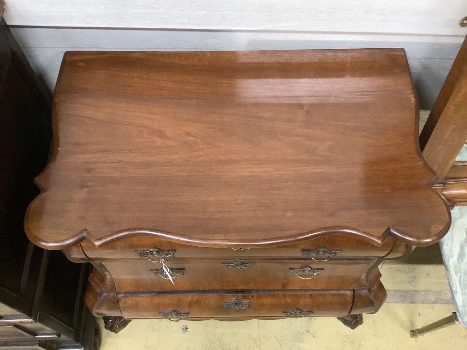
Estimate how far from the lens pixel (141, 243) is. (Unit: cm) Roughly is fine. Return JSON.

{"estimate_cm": 111}

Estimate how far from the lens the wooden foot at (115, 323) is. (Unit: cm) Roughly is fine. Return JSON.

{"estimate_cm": 155}

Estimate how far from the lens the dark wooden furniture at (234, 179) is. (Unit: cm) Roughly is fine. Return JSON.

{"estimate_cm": 110}

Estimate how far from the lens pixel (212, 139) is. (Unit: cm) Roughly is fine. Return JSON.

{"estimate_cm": 115}

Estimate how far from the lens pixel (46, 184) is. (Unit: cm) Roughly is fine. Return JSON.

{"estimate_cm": 110}

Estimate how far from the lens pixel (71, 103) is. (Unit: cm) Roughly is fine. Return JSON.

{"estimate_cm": 119}

